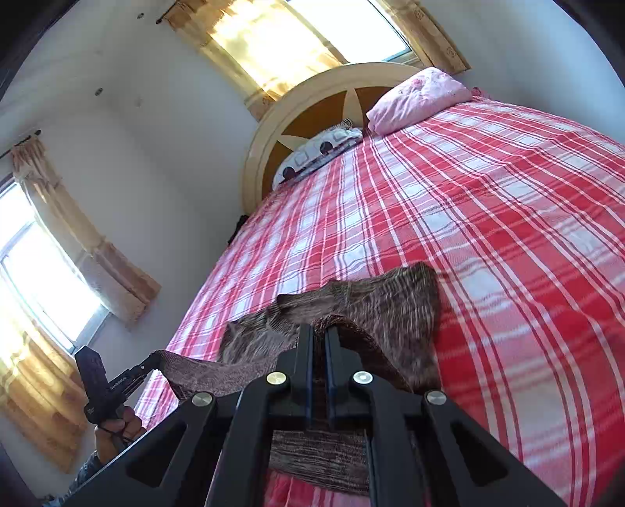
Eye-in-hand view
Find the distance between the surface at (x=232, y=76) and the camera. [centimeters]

124

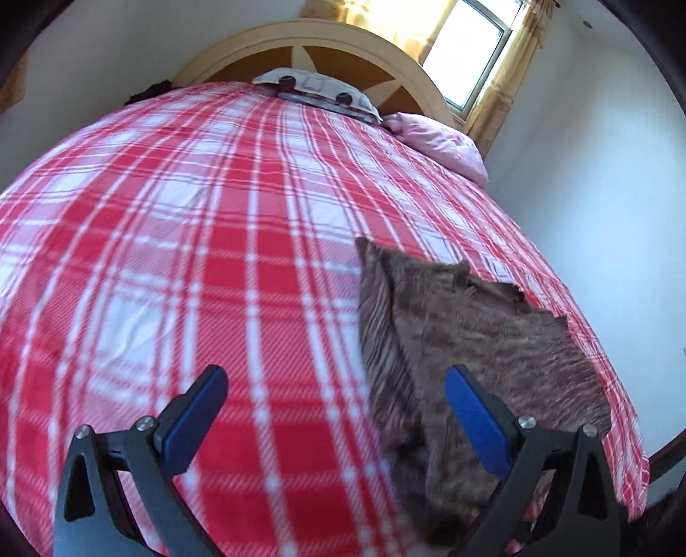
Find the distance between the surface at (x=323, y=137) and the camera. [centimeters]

55

